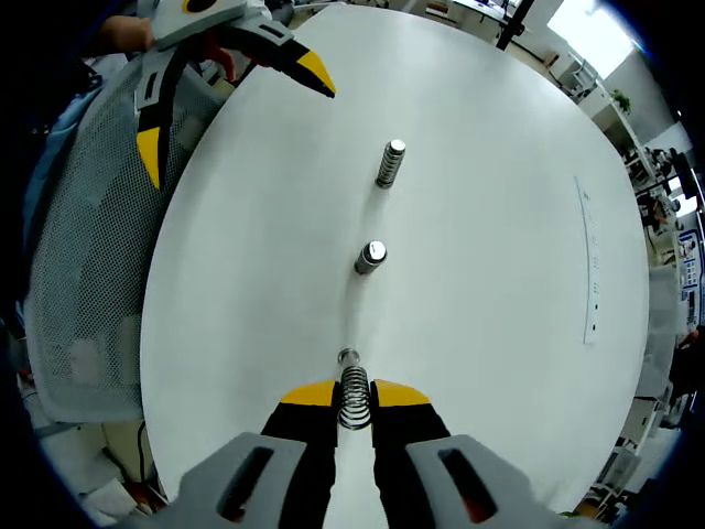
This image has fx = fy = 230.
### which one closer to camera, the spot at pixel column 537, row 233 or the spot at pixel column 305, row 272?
The spot at pixel column 305, row 272.

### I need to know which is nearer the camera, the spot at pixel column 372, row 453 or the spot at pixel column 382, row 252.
The spot at pixel column 382, row 252.

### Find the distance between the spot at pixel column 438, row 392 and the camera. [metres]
About 0.183 metres.

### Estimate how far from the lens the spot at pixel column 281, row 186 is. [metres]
About 0.197 metres.

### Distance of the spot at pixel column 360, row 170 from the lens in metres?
About 0.206 metres.

